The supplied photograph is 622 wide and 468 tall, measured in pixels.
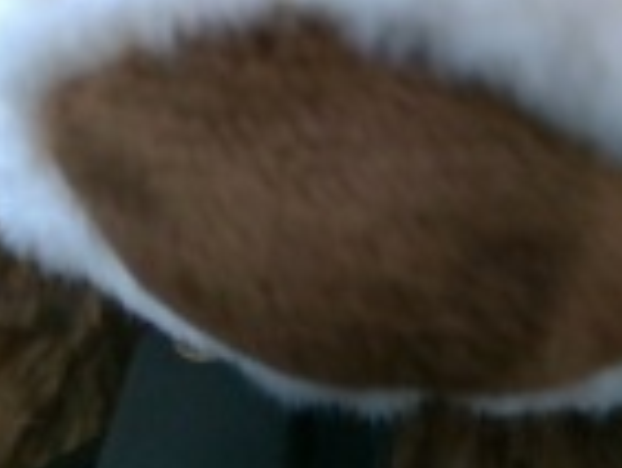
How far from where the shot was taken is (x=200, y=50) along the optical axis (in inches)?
2.19

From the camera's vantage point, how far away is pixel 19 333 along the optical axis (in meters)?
0.102

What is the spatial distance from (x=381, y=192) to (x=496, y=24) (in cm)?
1.1

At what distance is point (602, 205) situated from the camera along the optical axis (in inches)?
2.08

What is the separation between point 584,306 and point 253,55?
2.4 centimetres

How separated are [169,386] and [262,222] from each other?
0.023m

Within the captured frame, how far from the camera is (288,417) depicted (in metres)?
0.069

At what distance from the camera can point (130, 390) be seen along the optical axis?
2.84 inches

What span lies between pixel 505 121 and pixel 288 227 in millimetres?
13

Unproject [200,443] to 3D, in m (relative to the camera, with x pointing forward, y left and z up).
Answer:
(0.066, 0.007, -0.013)

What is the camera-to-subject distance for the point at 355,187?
52mm

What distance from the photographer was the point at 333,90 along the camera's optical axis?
0.174 feet

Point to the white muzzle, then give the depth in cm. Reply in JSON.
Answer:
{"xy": [500, 2], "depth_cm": 5.0}

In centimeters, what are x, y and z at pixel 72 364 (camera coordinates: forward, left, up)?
(10.3, 2.4, -1.3)

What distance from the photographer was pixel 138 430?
6.8 cm
